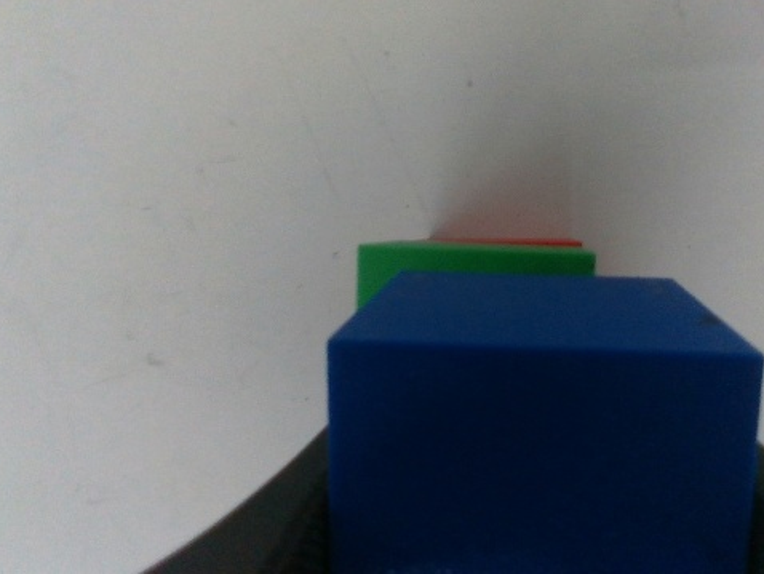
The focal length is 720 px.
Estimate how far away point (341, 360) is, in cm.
9.3
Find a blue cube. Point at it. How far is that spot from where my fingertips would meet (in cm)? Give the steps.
Where the fingertips would meet: at (519, 484), depth: about 11.9 cm
Blue cube: at (544, 397), depth: about 9.3 cm
Ahead = object depth - fingertip depth = 9.3 - 11.9 = -2.6 cm
Right of the fingertips: about 0.2 cm
Down from the fingertips: about -1.8 cm
Straight-line distance = sqrt(ahead^2 + right^2 + down^2) = sqrt((-2.6)^2 + 0.2^2 + (-1.8)^2) = 3.2 cm
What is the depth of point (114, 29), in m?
0.246
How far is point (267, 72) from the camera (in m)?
0.246
